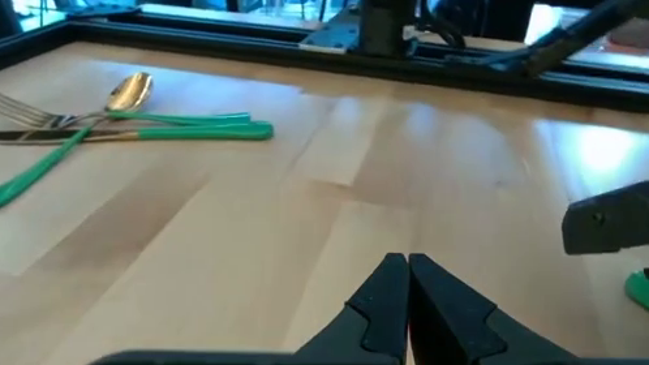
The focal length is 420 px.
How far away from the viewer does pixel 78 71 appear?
17.73 inches

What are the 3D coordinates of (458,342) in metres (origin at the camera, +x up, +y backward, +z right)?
(-0.024, -0.061, 0.020)

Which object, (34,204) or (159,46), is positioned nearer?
(34,204)

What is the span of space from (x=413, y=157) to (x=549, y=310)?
0.486ft

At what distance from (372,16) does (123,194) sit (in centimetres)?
27.6

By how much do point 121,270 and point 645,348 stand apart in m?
0.256

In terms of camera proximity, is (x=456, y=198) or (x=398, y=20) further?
(x=398, y=20)

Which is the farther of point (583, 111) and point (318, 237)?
point (583, 111)

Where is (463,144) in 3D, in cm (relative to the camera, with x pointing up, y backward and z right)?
(3.0, -32.7, 11.0)

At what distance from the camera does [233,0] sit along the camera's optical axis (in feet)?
7.217

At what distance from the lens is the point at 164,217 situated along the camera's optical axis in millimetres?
258

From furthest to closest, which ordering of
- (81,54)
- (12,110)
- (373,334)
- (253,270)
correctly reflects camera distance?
(81,54), (12,110), (253,270), (373,334)

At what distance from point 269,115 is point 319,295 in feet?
0.661

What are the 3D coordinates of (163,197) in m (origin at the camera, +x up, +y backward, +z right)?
(-0.010, -0.274, -0.101)

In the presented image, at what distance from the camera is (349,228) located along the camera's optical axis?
247mm

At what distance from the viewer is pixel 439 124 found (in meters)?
0.354

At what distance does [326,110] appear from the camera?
14.76 inches

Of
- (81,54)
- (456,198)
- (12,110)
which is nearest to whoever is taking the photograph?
(456,198)

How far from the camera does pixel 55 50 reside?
50.2 cm

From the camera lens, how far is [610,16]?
1.083ft

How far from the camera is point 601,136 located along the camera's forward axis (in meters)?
0.339

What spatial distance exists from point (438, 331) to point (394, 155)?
248mm

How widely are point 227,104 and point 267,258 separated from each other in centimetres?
19.9
